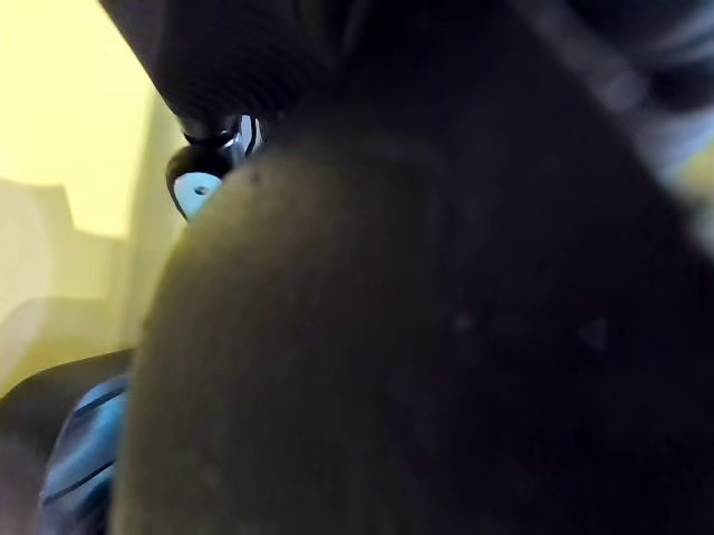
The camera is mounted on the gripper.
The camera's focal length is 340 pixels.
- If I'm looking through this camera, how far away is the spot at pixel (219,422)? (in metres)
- 0.062 m
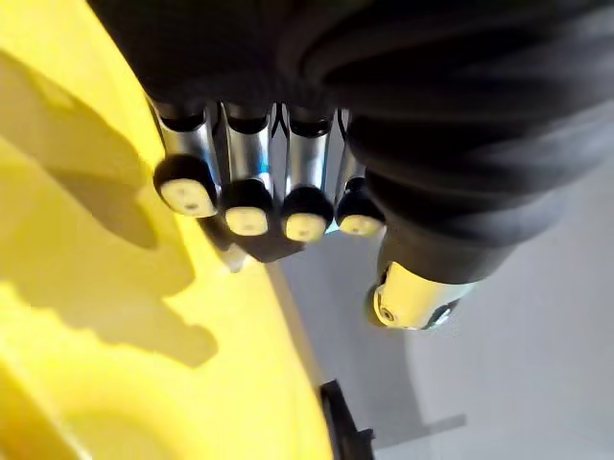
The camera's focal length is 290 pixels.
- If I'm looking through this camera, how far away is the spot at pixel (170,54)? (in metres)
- 0.062 m
